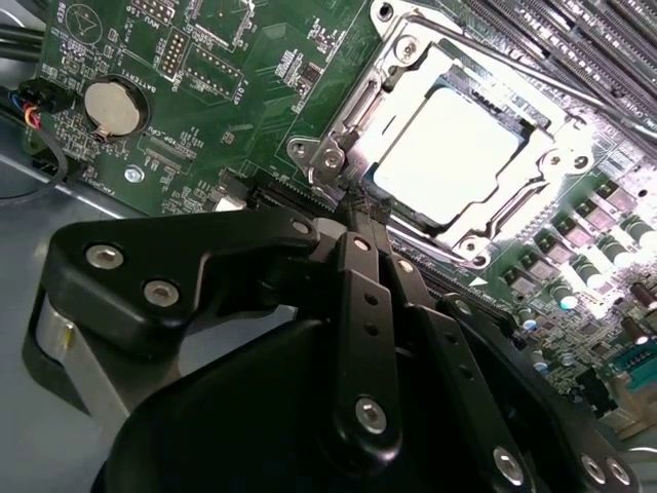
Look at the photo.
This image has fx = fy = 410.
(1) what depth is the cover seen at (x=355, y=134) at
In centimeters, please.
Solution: Depth: 14.8 centimeters.
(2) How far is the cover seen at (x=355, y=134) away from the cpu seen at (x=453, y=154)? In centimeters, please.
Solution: 3.7 centimeters or so.
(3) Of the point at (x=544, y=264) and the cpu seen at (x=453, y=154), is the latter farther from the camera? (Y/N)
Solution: N
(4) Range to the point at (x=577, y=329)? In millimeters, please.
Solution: Its depth is about 202 millimeters.
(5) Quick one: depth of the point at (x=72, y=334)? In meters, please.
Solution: That's 0.071 meters.
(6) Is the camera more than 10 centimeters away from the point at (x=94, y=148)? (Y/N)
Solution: Y
